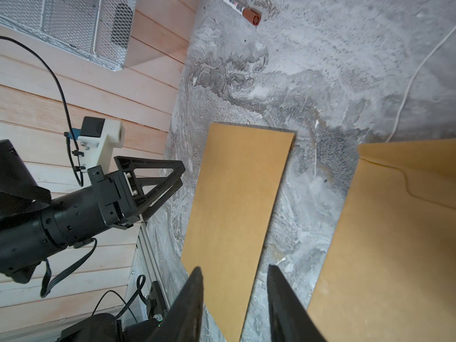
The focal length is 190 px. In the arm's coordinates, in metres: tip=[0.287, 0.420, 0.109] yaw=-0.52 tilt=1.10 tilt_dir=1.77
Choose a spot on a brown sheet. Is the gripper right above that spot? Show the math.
Brown sheet: at (245, 154)
Going straight down, the gripper lands at: (329, 259)
Gap right in the image ≈ -0.093 m
Gap up in the image ≈ 0.104 m
Image right, in the arm's axes = (cos(yaw), sin(yaw)) = (cos(-0.52), sin(-0.52)) = (0.868, -0.497)
Image up, in the arm's axes = (-sin(yaw), cos(yaw)) = (0.497, 0.868)
Move = gap right · image right + gap up · image up = -0.093 · (0.868, -0.497) + 0.104 · (0.497, 0.868) = (-0.029, 0.136) m
Goal = tip + move = (0.287, 0.420) + (-0.029, 0.136) = (0.258, 0.556) m
Distance to move = √((-0.029)² + 0.136²) = 0.139 m
Lined up (within 0.02 m)? 0.139 ≥ 0.02, so no
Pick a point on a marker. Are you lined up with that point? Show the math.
Marker: at (252, 16)
Going straight down, the gripper lands at: (329, 259)
Gap right in the image ≈ -0.064 m
Gap up in the image ≈ 0.283 m
Image right, in the arm's axes = (cos(yaw), sin(yaw)) = (cos(-0.52), sin(-0.52)) = (0.868, -0.497)
Image up, in the arm's axes = (-sin(yaw), cos(yaw)) = (0.497, 0.868)
Move = gap right · image right + gap up · image up = -0.064 · (0.868, -0.497) + 0.283 · (0.497, 0.868) = (0.085, 0.277) m
Goal = tip + move = (0.287, 0.420) + (0.085, 0.277) = (0.372, 0.697) m
Distance to move = √(0.085² + 0.277²) = 0.290 m
Lined up (within 0.02 m)? 0.290 ≥ 0.02, so no
